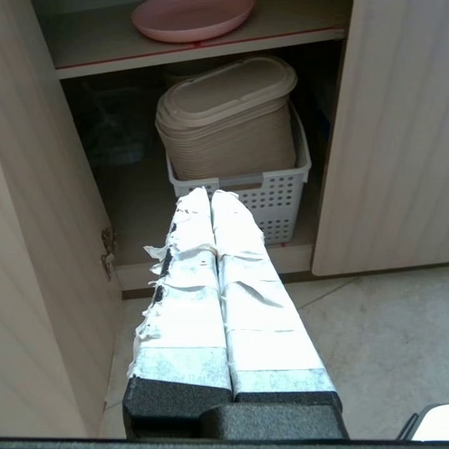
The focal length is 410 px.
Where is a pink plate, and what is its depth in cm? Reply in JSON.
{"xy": [173, 20], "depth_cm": 69.2}
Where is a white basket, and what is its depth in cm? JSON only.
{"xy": [270, 200], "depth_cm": 77.4}
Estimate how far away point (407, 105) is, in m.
0.556
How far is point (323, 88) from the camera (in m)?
0.856
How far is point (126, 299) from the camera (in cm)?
90.3
